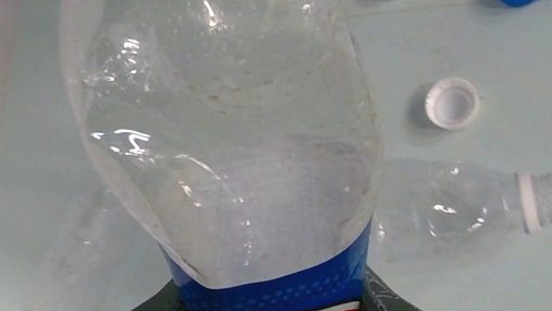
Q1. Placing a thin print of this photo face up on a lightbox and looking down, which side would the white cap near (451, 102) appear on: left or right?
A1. right

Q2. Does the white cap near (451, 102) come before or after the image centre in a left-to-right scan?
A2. after

